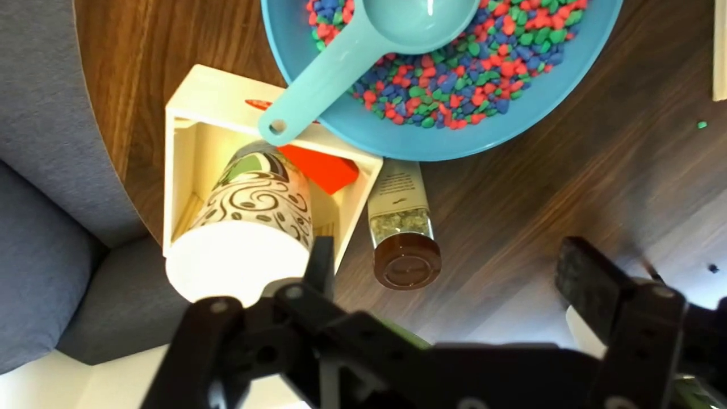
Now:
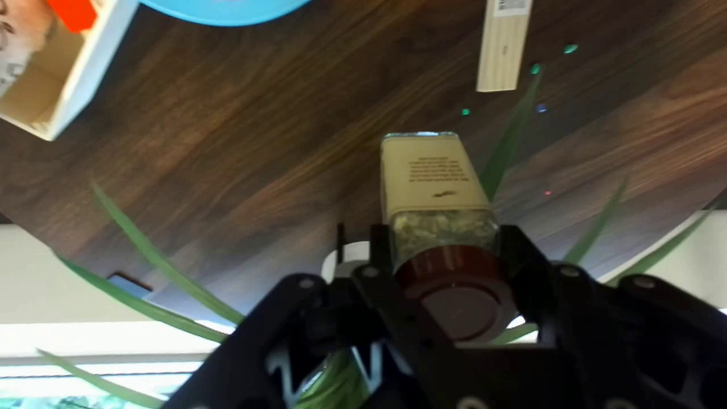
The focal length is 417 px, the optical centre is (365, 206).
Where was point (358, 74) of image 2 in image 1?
[573, 132]
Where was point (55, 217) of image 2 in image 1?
hidden
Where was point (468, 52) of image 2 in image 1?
[696, 69]
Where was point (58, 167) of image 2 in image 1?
hidden
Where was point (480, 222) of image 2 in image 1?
moved
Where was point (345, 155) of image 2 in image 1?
[568, 207]
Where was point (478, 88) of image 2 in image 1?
[714, 98]
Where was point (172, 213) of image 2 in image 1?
[408, 303]
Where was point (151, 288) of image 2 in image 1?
hidden
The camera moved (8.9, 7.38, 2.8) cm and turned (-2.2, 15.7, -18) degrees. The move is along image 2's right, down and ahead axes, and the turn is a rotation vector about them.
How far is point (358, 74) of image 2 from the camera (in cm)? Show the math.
In image 1: (573, 132)
Lens distortion: small
With the camera's turn undone = (573, 132) rotated by (2.2, -15.7, 18) degrees = (460, 168)
Parallax in x = 460 - 358 = 102 px
Pixels from centre = 460 - 365 = 95 px
Depth = (focal length * move right - pixels from centre * move ahead) / parallax = (417 * 8.9 - 95 * 2.8) / 102 = (3711.3 - 266) / 102 = 3445.3 / 102 = 33.8 cm
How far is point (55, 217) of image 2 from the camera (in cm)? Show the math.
In image 1: hidden, so can't triangulate
Depth ≈ 43.7 cm
